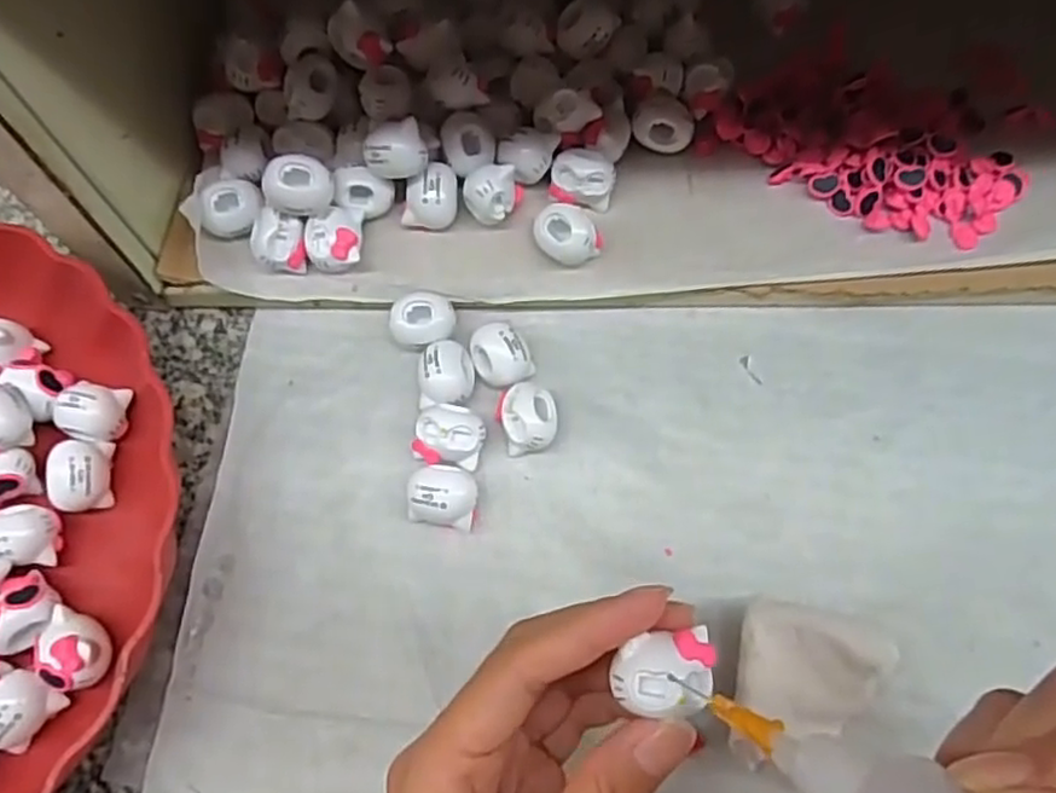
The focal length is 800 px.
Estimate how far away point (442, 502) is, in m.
0.281
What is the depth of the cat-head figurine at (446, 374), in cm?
30.7
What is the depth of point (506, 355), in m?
0.301
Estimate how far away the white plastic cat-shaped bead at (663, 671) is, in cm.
19.8
